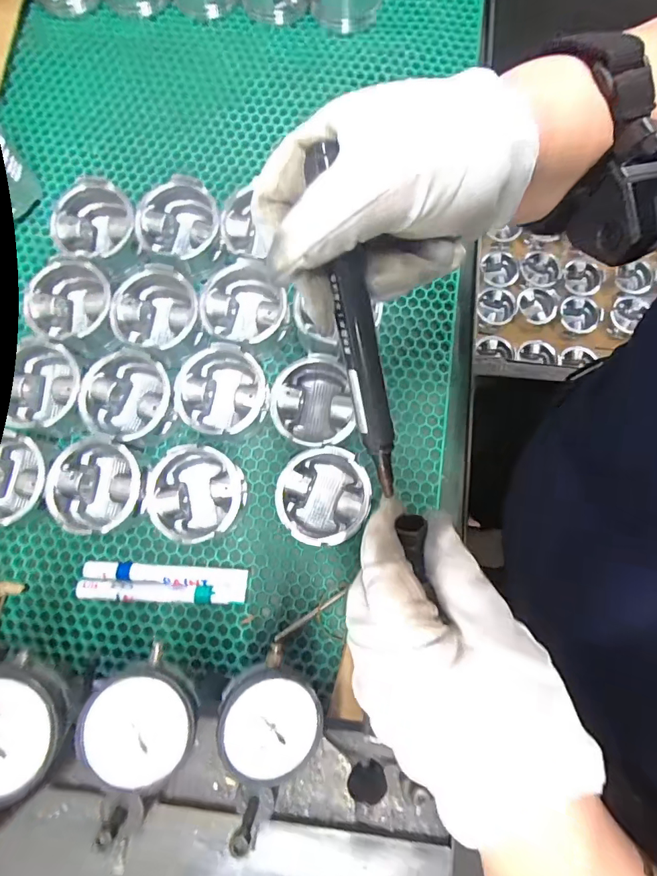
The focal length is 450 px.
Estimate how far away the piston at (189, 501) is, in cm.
38.6
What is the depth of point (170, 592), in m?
0.39
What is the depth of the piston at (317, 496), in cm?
38.9
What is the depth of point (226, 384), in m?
0.38
